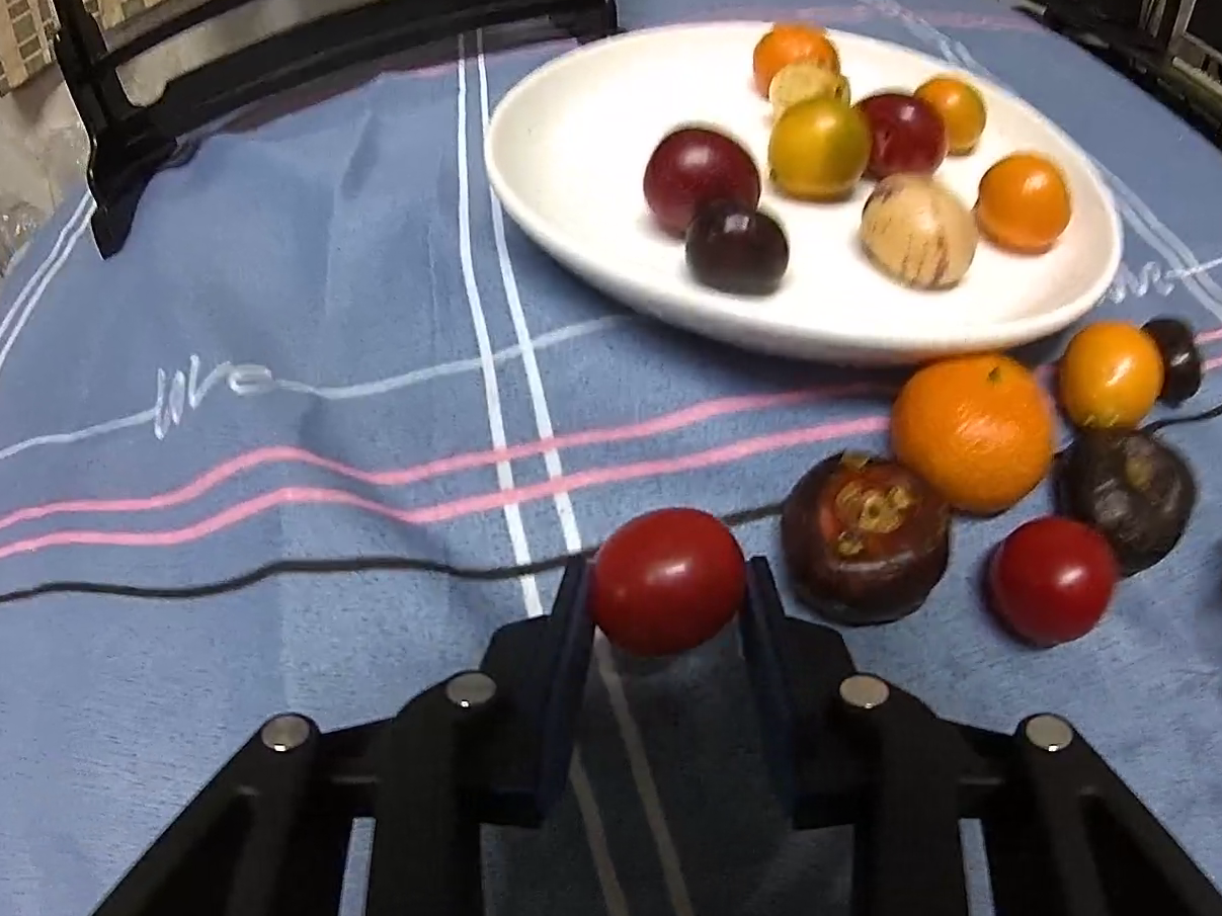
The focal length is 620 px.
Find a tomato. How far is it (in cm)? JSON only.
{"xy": [666, 578], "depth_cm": 10.5}
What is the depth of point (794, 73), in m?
0.240
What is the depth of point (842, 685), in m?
0.078
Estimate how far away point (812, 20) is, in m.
0.358
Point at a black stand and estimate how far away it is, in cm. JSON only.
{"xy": [307, 49], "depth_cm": 29.7}
